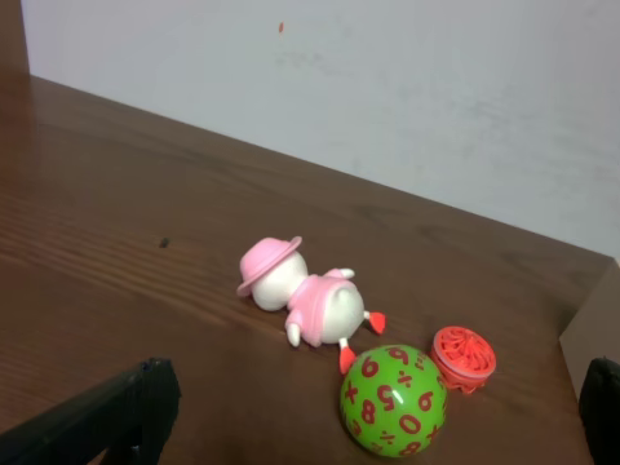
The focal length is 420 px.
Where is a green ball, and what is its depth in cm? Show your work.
Position in the image: (393, 392)
Opposite edges: (340, 401), (444, 401)
Apparent size = 444 − 340 = 104 px
Physical size ≈ 6.2 cm
Distance = focal length × physical size / apparent size = 420 × 6.2 / 104 = 25.0 cm
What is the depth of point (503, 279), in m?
0.497
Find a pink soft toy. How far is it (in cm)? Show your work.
Position in the image: (322, 299)
Opposite edges: (255, 247), (351, 333)
Apparent size = √((351 − 255)² + (333 − 247)²) = 129 px
Physical size ≈ 10.1 cm
Distance = focal length × physical size / apparent size = 420 × 10.1 / 129 = 32.9 cm
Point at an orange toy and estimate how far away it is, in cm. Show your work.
Position in the image: (463, 354)
Opposite edges: (446, 326), (480, 386)
Apparent size = √((480 − 446)² + (386 − 326)²) = 69 px
Physical size ≈ 5.4 cm
Distance = focal length × physical size / apparent size = 420 × 5.4 / 69 = 32.9 cm
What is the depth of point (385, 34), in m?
0.536
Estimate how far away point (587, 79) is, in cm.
53.3
